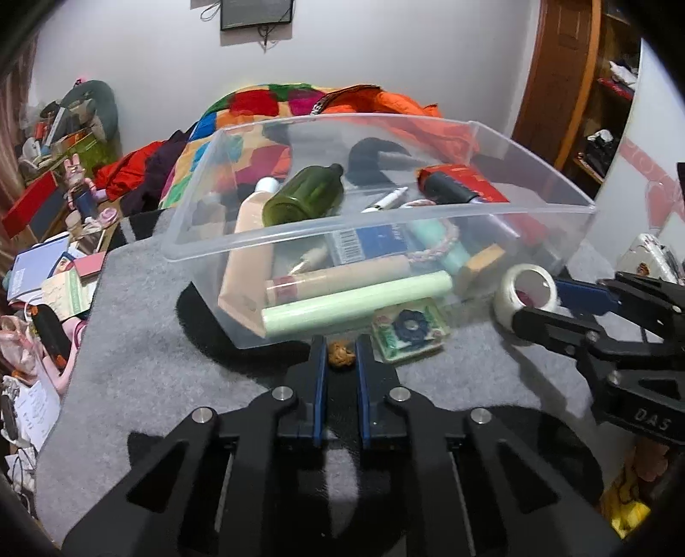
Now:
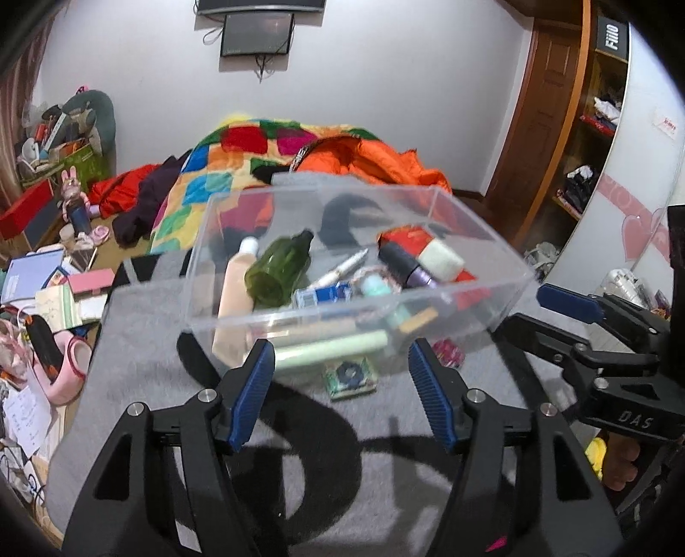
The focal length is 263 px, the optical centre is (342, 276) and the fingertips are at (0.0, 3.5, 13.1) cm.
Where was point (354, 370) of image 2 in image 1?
[416, 321]
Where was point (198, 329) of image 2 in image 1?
[196, 268]
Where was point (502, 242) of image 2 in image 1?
[559, 174]
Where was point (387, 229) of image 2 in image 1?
[425, 167]
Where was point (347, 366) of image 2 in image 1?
[406, 316]
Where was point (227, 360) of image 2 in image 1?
[240, 316]
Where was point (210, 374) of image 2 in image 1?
[218, 338]
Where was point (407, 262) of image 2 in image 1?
[460, 192]
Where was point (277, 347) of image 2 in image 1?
[312, 295]
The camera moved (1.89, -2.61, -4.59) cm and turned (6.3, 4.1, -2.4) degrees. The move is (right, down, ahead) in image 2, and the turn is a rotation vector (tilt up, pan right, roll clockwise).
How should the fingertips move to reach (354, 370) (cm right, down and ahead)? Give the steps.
Match in image 1: (416, 321)
Lens distortion: small
Without the rotation = (416, 321) rotated by (-6.3, -4.1, 2.4) degrees = (395, 353)
Disparity in x = 395 − 354 = 41 px
Pixels from centre = 395 − 342 = 53 px
Depth = (focal length × move right − pixels from centre × move ahead) ÷ disparity = (263 × 1.89 − 53 × (-4.59)) ÷ 41 = (497.07 − (-243.27)) ÷ 41 = 740.34 ÷ 41 = 18.1 cm
Right of the camera ≈ 0.8 cm
Down from the camera ≈ 6.7 cm
From the fingertips = (right, down, depth) − fingertips = (0.8, 6.7, 18.1) − (0.0, 3.5, 13.1) = (0.8, 3.2, 5.0) cm
Between the fingers? no
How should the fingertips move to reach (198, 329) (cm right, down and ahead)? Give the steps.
Match in image 1: (196, 268)
Lens distortion: too large to triangulate
Estimated depth ≈ 11.6 cm
Right of the camera ≈ -7.2 cm
Down from the camera ≈ 2.7 cm
From the fingertips = (right, down, depth) − fingertips = (-7.2, 2.7, 11.6) − (0.0, 3.5, 13.1) = (-7.2, -0.8, -1.5) cm
Between the fingers? no
